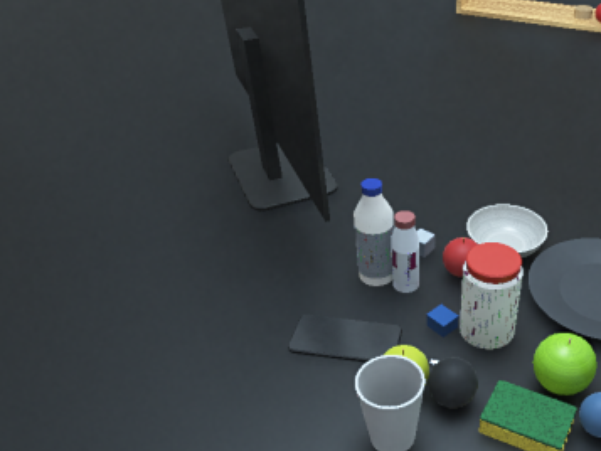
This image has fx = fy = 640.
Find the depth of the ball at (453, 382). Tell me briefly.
0.775 m, roughly.

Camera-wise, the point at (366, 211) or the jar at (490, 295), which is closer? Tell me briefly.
the jar at (490, 295)

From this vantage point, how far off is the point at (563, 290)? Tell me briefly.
The point at (563, 290) sits about 0.958 m away.

